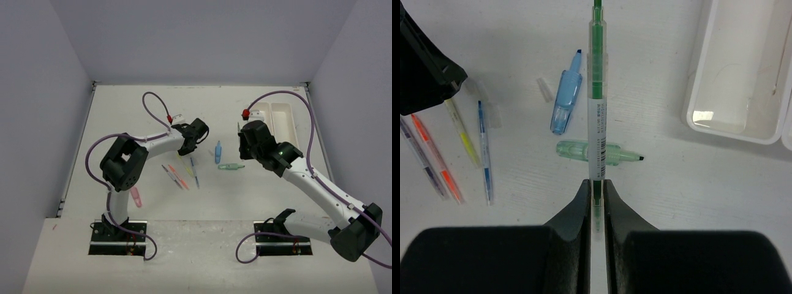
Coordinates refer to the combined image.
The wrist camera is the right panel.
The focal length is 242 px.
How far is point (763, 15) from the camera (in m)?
0.294
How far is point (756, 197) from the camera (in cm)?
30.9
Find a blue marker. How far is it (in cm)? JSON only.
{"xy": [566, 101], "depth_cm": 30.9}
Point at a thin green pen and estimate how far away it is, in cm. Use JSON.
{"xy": [596, 92], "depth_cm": 11.7}
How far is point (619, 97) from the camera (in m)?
0.317
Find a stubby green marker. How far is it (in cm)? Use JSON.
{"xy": [575, 151], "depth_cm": 31.5}
